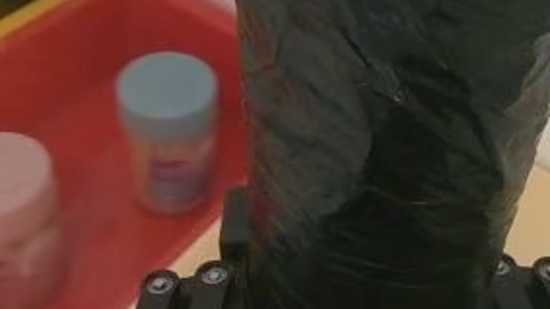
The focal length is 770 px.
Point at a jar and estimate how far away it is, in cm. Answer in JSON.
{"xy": [168, 90], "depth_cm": 38.1}
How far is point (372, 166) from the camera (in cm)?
10.1
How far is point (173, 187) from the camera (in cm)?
40.5
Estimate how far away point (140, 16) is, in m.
0.480
